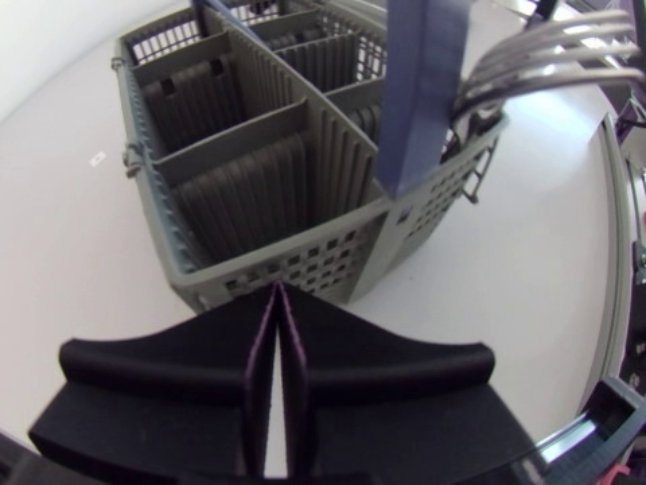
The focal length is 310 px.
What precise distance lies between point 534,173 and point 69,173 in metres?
0.496

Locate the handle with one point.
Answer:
[427, 94]

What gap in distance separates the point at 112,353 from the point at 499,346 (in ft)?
0.730

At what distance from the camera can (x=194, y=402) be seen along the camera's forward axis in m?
0.039

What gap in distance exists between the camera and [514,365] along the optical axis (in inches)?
6.90

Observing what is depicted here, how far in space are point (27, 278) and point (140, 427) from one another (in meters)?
0.284

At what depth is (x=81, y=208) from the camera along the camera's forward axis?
218mm

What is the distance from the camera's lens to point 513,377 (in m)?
0.171

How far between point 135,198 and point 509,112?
0.424m

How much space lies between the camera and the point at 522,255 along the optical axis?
0.707 feet

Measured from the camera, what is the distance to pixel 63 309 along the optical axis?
17.4 cm

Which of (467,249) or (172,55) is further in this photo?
(467,249)

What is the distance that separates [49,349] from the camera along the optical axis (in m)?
0.157

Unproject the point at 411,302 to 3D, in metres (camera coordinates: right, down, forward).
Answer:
(0.060, 0.040, 0.196)

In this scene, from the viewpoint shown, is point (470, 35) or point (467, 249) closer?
point (467, 249)

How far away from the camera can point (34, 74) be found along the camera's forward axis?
0.314 metres

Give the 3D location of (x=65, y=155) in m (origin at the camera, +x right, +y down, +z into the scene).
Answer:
(-0.296, -0.098, 0.250)

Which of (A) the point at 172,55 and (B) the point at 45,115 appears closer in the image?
(A) the point at 172,55
